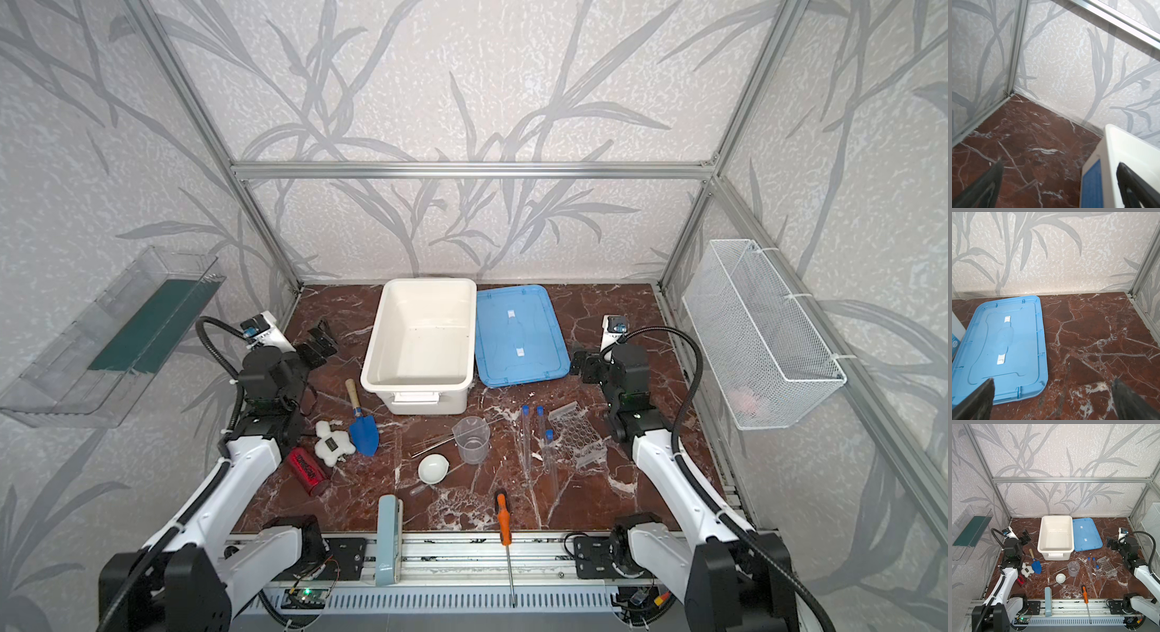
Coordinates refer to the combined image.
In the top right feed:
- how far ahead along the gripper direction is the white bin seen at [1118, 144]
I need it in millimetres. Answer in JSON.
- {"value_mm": 184}
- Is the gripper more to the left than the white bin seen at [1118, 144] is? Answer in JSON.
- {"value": true}
